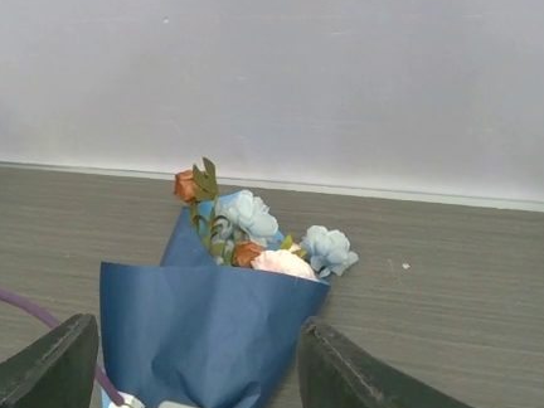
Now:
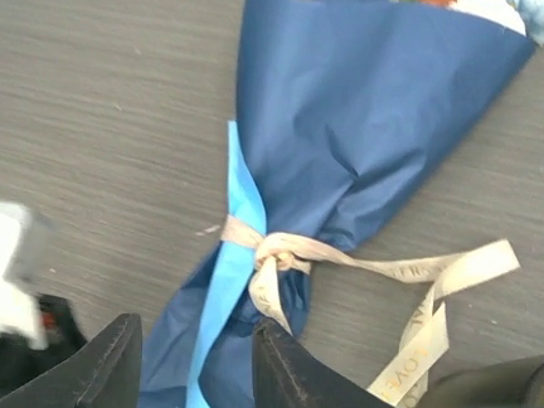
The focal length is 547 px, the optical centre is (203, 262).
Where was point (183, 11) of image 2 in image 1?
[104, 224]
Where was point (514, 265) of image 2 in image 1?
hidden
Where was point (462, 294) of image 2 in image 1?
out of view
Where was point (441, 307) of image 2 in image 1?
out of view
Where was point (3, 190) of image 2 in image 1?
out of view
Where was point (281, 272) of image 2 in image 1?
out of view
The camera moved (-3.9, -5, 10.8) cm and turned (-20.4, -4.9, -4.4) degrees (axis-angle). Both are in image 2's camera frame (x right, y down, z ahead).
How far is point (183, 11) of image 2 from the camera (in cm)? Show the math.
Same point in image 1: (104, 224)
Lens distortion: small
With the camera's turn undone = (104, 224) rotated by (20.4, 4.9, 4.4) degrees = (156, 9)
Shift in x = 156 − 183 = -27 px
Pixels from centre = 156 − 203 = -47 px
Depth = (focal length × move right − pixels from centre × move ahead) ÷ shift = (547 × (-3.9) − (-47) × 10.8) ÷ (-27) = (-2133.3 − (-507.6)) ÷ (-27) = -1625.7 ÷ (-27) = 60.2 cm
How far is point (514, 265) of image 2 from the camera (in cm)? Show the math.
Same point in image 1: hidden, so can't triangulate
Estimated depth ≈ 43.0 cm
